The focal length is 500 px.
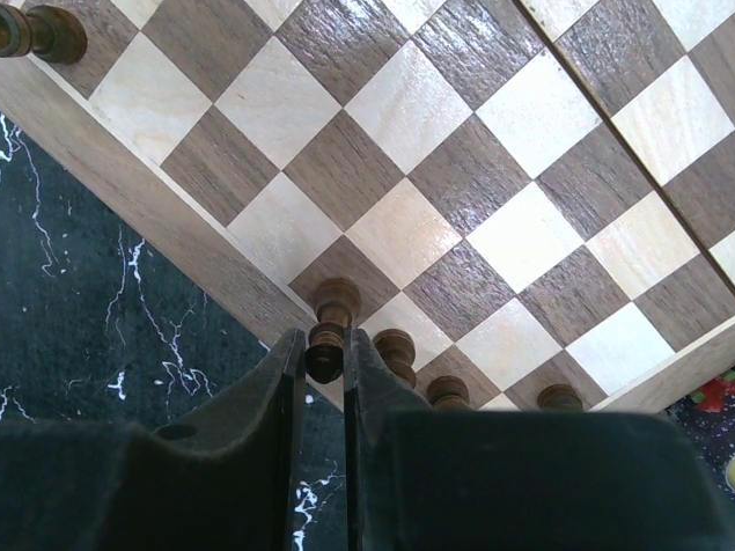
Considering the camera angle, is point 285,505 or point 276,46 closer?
point 285,505

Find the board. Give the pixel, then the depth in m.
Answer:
[403, 148], 0.168 m

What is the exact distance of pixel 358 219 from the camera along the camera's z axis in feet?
0.582

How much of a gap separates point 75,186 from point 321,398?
0.140m

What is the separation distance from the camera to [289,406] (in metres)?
0.098

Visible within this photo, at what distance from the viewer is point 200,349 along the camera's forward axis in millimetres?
227

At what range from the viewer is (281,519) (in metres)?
0.089

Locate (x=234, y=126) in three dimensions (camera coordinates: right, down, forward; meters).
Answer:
(-0.044, -0.050, 0.166)

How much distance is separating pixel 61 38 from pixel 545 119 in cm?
15.2

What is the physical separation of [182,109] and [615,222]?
0.152 m

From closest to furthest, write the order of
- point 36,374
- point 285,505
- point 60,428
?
1. point 60,428
2. point 285,505
3. point 36,374

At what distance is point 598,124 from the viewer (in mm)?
164

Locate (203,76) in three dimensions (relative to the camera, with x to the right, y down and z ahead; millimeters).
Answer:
(-53, -64, 160)

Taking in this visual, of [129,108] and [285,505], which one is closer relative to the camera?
[285,505]

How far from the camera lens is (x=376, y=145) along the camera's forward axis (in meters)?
0.168

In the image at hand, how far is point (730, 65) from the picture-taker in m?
0.157

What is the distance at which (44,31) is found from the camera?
0.140m

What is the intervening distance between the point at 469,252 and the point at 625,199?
5.5cm
